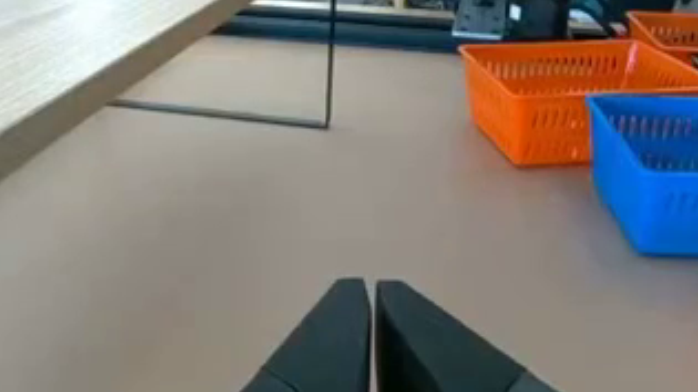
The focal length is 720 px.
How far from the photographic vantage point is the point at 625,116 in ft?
1.610

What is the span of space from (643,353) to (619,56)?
32.5 cm

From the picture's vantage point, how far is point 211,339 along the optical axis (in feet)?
1.098

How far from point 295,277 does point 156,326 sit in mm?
76

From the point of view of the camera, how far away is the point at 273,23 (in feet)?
2.363

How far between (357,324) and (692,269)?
1.236 feet

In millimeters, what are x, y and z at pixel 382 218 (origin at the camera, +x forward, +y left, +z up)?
(436, -19, -13)

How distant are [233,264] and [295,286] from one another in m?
0.037

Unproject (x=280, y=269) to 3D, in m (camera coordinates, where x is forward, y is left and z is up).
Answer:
(0.383, 0.037, -0.039)

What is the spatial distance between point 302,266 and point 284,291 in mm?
24

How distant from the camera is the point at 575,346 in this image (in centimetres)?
34.5

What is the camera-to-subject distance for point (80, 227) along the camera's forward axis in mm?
409

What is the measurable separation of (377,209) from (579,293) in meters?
0.128

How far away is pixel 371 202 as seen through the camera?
1.478ft

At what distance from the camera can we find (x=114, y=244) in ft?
1.309

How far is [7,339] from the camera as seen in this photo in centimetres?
33.0

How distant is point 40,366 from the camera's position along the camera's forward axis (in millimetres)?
317

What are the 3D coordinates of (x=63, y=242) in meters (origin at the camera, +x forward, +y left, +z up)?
(0.398, 0.162, -0.026)
